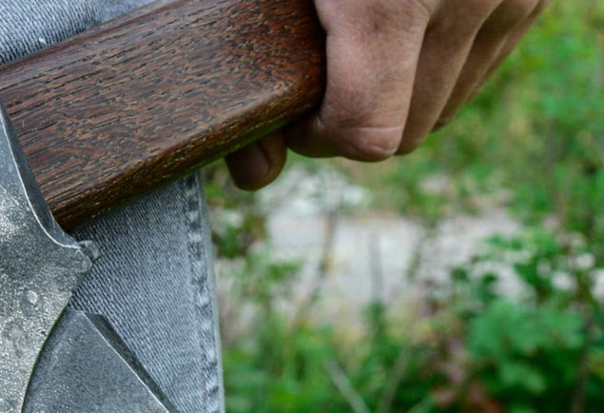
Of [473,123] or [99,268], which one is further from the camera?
[473,123]

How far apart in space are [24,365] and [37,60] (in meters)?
0.23

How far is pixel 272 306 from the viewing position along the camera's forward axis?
10.1ft

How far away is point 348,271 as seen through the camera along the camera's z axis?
4467mm

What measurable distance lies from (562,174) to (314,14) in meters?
1.92

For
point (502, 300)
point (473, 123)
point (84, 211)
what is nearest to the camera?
point (84, 211)

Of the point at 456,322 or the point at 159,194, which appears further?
the point at 456,322

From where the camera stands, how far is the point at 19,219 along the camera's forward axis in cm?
70

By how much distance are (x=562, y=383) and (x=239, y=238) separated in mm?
886

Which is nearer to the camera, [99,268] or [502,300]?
[99,268]

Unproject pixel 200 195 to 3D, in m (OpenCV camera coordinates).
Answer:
(-0.08, -0.01, 0.91)

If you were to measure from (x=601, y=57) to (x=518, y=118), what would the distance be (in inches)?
20.7

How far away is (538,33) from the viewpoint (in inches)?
108

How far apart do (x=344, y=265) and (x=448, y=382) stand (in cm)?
95

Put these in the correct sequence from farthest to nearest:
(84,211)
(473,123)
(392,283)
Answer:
(392,283)
(473,123)
(84,211)

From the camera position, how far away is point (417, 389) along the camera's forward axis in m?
2.78

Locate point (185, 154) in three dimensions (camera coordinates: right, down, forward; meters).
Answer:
(-0.09, -0.04, 0.85)

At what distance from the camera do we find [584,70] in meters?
2.63

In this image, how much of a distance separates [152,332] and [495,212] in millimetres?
4763

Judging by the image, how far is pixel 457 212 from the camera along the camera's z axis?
2.86m

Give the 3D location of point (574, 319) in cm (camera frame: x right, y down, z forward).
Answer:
(60, 25, 239)

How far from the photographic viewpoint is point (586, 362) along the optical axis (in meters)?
2.55

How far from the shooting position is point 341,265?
332 cm
